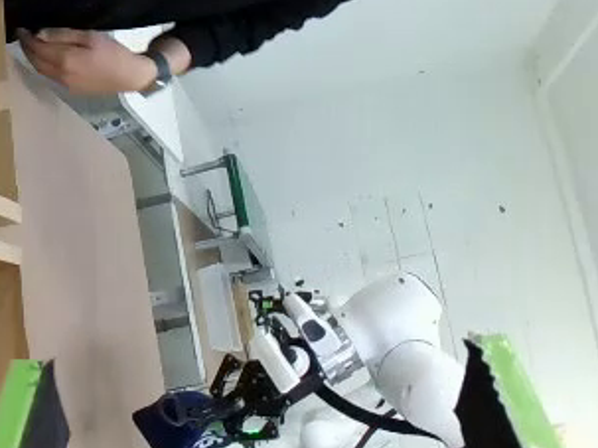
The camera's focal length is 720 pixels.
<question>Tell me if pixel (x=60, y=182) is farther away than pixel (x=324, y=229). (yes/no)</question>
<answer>no</answer>
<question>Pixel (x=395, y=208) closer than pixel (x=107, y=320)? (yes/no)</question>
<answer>no</answer>
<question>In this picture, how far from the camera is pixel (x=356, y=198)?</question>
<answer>It's about 3.81 m away.</answer>
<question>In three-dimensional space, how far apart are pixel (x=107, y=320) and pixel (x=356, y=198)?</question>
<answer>approx 2.88 m</answer>
